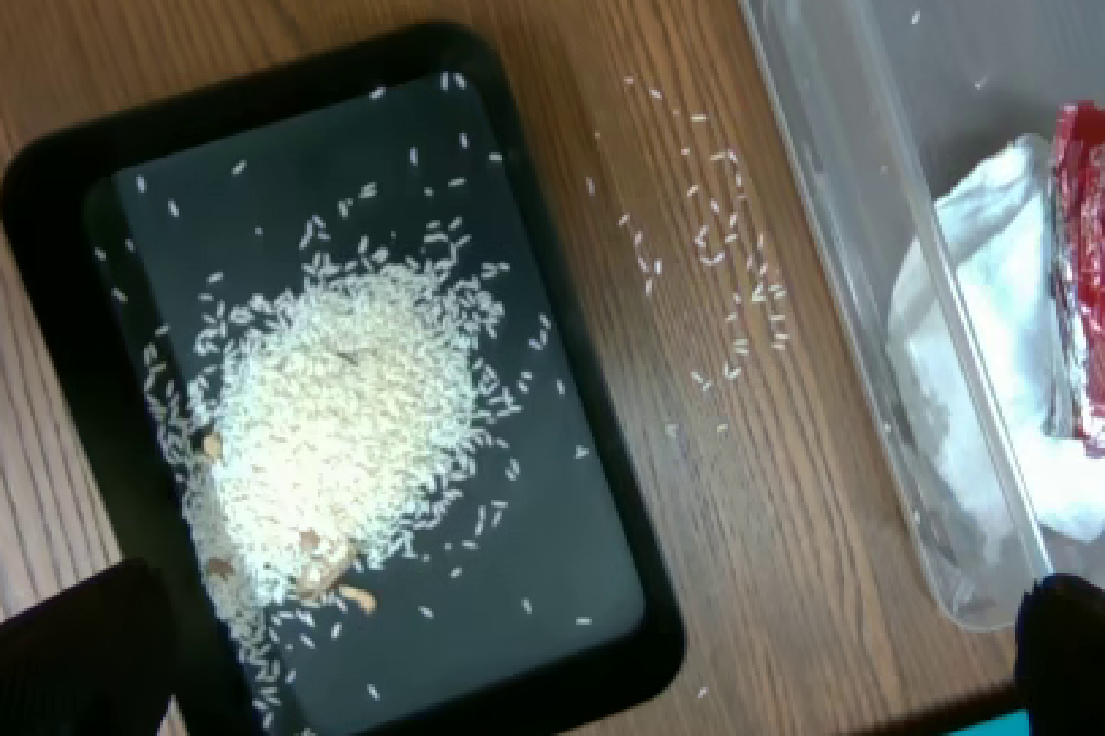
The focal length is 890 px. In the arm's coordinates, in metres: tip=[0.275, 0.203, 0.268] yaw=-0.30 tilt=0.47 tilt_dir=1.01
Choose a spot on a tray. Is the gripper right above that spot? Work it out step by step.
Tray: at (519, 272)
Where the gripper would land: (513, 376)
Offset right in the picture ~ 0.002 m
Offset up in the picture ~ 0.044 m
Picture right, in the arm's axes = (cos(yaw), sin(yaw)) = (cos(-0.30), sin(-0.30)) = (0.955, -0.296)
Picture up, in the arm's axes = (-sin(yaw), cos(yaw)) = (0.296, 0.955)
Move = offset right * picture right + offset up * picture up = 0.002 * (0.955, -0.296) + 0.044 * (0.296, 0.955) = (0.015, 0.041) m
New position = tip + move = (0.275, 0.203) + (0.015, 0.041) = (0.290, 0.244) m
Length of the move = sqrt(0.015**2 + 0.041**2) = 0.044 m
Lined up (within 0.02 m)? 0.044 >= 0.02, so no
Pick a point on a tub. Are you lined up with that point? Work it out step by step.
Tub: at (821, 131)
Where the gripper would land: (513, 376)
Offset right in the picture ~ 0.128 m
Offset up in the picture ~ 0.105 m
Picture right, in the arm's axes = (cos(yaw), sin(yaw)) = (cos(-0.30), sin(-0.30)) = (0.955, -0.296)
Picture up, in the arm's axes = (-sin(yaw), cos(yaw)) = (0.296, 0.955)
Move = offset right * picture right + offset up * picture up = 0.128 * (0.955, -0.296) + 0.105 * (0.296, 0.955) = (0.153, 0.062) m
New position = tip + move = (0.275, 0.203) + (0.153, 0.062) = (0.428, 0.265) m
Length of the move = sqrt(0.153**2 + 0.062**2) = 0.165 m
Lined up (within 0.02 m)? 0.165 >= 0.02, so no
